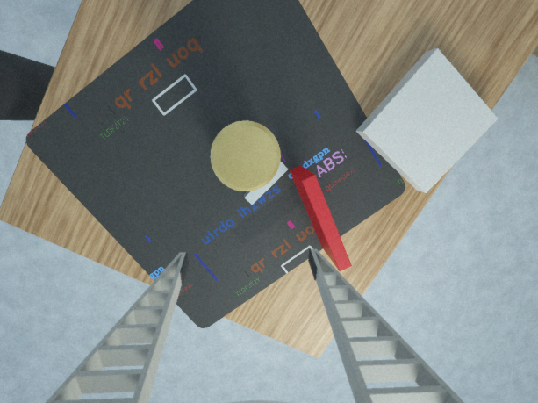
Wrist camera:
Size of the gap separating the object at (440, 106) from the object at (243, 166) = 5 inches
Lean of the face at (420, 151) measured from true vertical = 90 deg
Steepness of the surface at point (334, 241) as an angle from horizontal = 0 deg
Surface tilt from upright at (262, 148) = 90 deg
